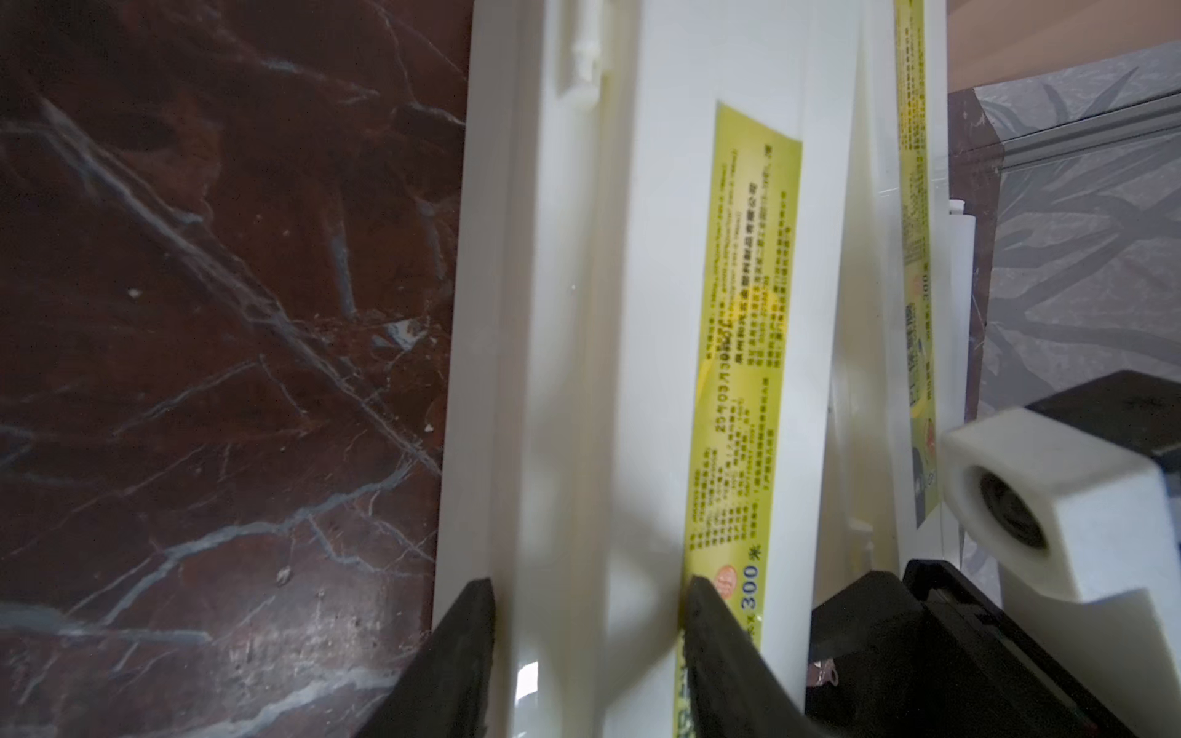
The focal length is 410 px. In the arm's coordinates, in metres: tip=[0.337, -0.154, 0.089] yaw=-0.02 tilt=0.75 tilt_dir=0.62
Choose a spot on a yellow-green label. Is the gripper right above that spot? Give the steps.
Yellow-green label: pixel (740, 358)
Spot straight below the gripper: (589, 600)
Gap right in the image ≈ 0.031 m
Gap up in the image ≈ 0.053 m
Image right, in the arm's axes = (cos(yaw), sin(yaw)) = (cos(-0.02), sin(-0.02)) = (1.000, -0.020)
Image up, in the arm's axes = (-sin(yaw), cos(yaw)) = (0.020, 1.000)
Move = gap right * image right + gap up * image up = 0.031 * (1.000, -0.020) + 0.053 * (0.020, 1.000) = (0.032, 0.052) m
Target = tip + move = (0.337, -0.154) + (0.032, 0.052) = (0.369, -0.102) m
Distance to move = sqrt(0.032^2 + 0.052^2) = 0.061 m
Lined up (within 0.02 m)? 0.061 >= 0.02, so no
